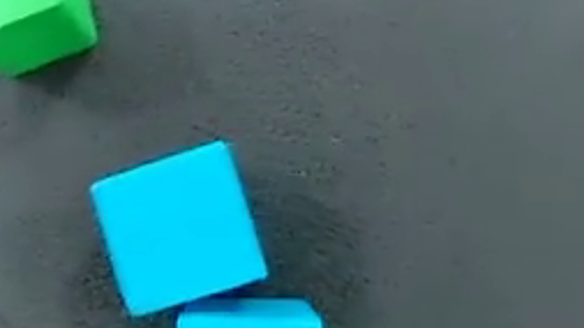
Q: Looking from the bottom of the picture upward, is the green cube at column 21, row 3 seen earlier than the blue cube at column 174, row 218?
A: no
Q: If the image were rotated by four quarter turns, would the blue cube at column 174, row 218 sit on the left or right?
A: left
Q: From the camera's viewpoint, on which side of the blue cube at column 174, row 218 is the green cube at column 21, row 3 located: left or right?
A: left
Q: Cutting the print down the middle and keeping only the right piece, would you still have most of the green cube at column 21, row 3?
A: no
